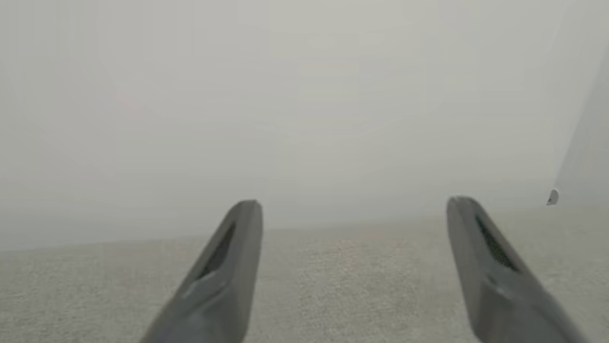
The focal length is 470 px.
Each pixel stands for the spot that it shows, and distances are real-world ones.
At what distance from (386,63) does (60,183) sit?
13.58 inches

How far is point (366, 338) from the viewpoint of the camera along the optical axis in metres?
0.273

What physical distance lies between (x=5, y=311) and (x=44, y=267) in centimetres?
4.4

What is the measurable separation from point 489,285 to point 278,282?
0.253m

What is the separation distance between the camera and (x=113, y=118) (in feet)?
1.464

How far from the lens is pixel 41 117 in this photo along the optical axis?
428 millimetres

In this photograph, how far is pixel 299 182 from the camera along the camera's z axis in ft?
1.785

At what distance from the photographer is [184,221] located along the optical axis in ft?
1.704

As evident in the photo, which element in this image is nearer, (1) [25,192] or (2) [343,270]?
(2) [343,270]

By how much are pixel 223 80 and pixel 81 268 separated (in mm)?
212

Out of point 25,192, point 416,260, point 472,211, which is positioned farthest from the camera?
point 25,192

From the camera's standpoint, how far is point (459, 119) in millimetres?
574

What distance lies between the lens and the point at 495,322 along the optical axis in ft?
0.250

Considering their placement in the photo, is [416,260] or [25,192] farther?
[25,192]

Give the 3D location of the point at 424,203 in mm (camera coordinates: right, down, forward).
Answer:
(162, 42, 621)

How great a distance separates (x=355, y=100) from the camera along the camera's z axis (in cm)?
51.6

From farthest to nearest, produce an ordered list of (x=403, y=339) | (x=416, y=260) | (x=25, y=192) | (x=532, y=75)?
(x=532, y=75)
(x=25, y=192)
(x=416, y=260)
(x=403, y=339)

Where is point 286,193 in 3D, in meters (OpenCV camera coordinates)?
(-0.019, 0.025, 0.545)

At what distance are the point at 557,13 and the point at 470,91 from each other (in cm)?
14.9

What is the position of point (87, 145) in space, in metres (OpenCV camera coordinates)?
(-0.197, -0.025, 0.451)

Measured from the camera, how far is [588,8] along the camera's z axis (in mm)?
555

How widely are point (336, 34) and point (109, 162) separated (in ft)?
0.830

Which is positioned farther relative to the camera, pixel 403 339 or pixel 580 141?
pixel 580 141
